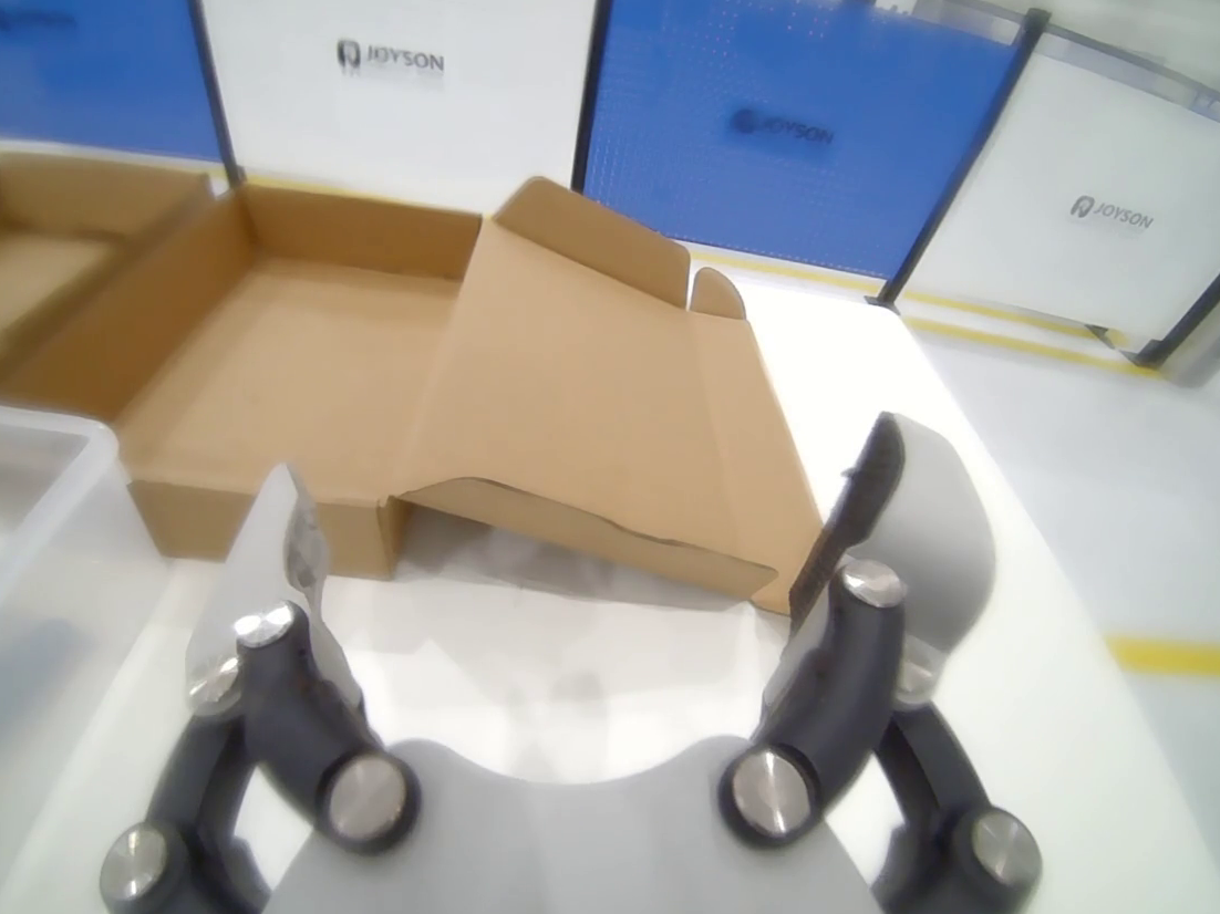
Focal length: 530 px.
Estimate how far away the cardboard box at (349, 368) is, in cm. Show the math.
Physical size ~ 49.2 cm
Endpoints: (46, 343), (777, 404)
Size in the image = sqrt((777 - 46)**2 + (404 - 343)**2) = 734 px
Distance from the camera = focal length * physical size / size in the image = 530 * 49.2 / 734 = 35.5 cm
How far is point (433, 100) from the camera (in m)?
2.04
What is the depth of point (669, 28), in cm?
181.5
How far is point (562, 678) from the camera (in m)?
0.27
